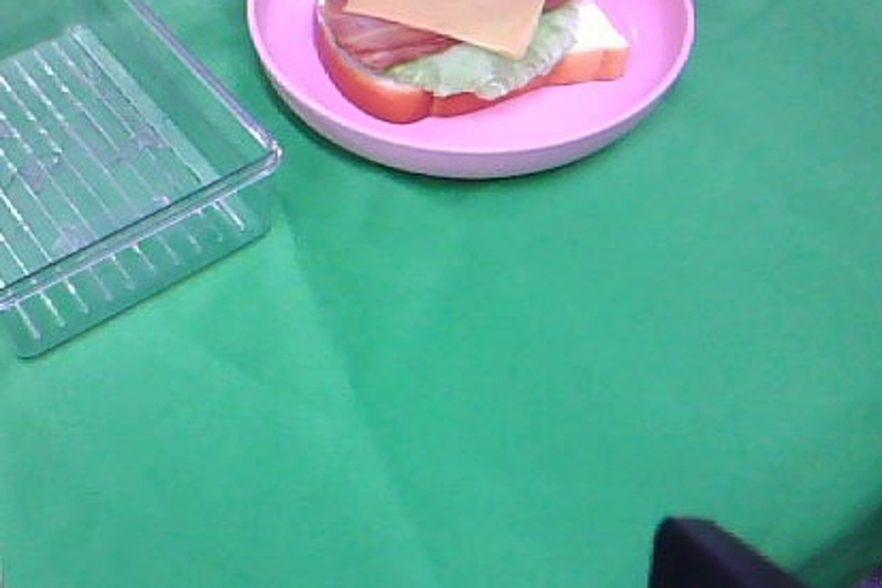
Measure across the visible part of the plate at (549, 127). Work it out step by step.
Physical size ≈ 20.8 cm
Edges: (248, 22), (693, 22)
Size in the image = 693 − 248 = 445 px
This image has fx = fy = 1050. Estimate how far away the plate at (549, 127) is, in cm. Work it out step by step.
Distance from the camera = focal length × physical size ÷ size in the image = 1050 × 20.8 ÷ 445 = 49.1 cm
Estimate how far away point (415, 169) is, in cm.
46.8
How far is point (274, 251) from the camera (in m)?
0.46
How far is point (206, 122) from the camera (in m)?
0.47
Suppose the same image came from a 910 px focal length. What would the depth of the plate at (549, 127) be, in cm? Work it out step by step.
Distance from the camera = focal length × physical size ÷ size in the image = 910 × 20.8 ÷ 445 = 42.5 cm
